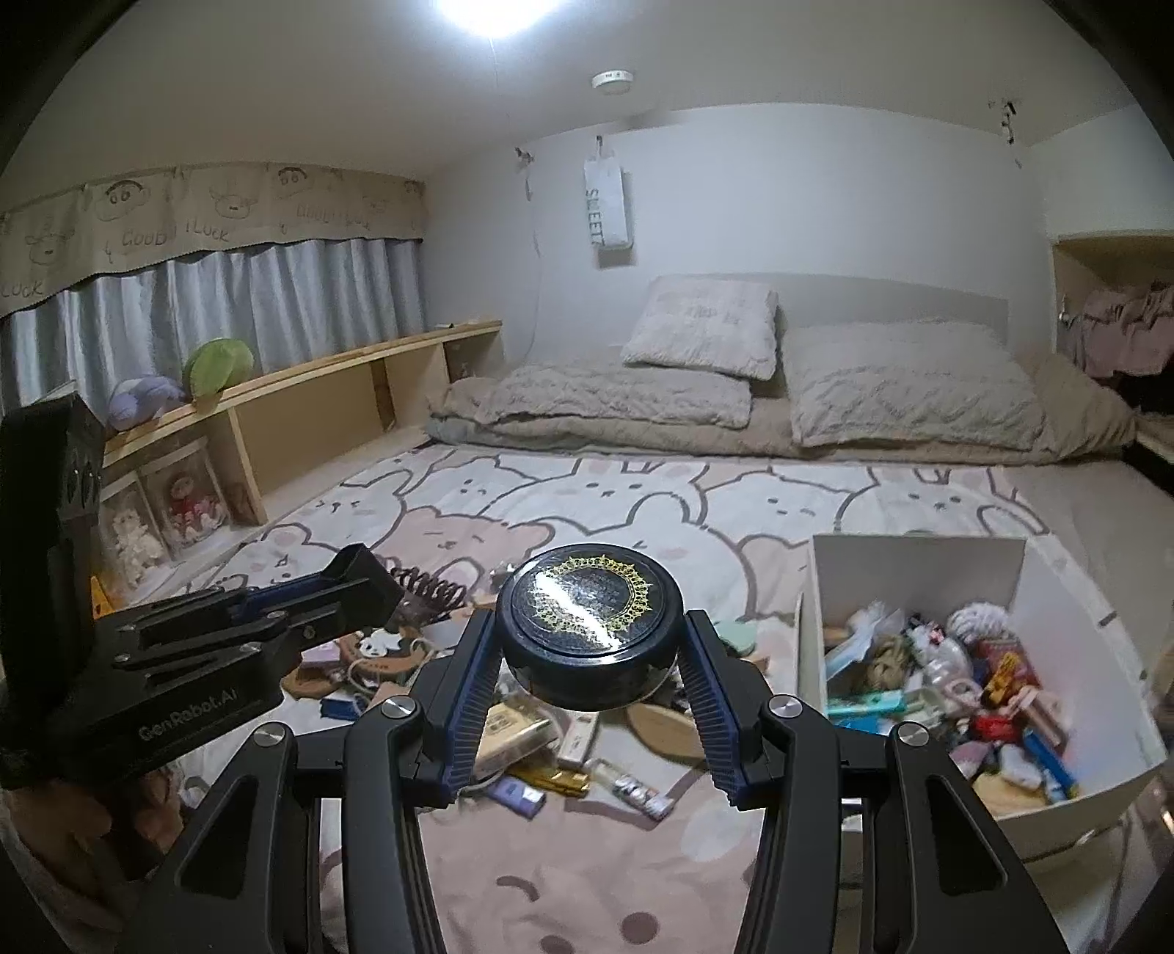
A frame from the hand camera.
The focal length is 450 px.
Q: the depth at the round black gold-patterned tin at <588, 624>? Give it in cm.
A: 10.4
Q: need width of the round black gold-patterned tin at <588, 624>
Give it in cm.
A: 4.4
